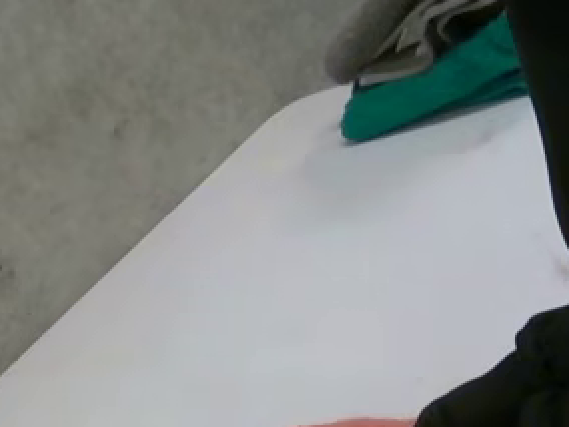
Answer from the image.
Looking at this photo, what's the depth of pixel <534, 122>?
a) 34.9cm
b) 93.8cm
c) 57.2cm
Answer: c)
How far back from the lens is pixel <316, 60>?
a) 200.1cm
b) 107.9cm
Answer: b)
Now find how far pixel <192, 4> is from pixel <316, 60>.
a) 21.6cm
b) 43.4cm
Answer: a)
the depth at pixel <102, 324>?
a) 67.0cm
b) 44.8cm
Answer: a)
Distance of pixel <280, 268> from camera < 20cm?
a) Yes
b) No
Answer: b)
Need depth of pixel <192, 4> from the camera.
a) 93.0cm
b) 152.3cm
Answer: a)
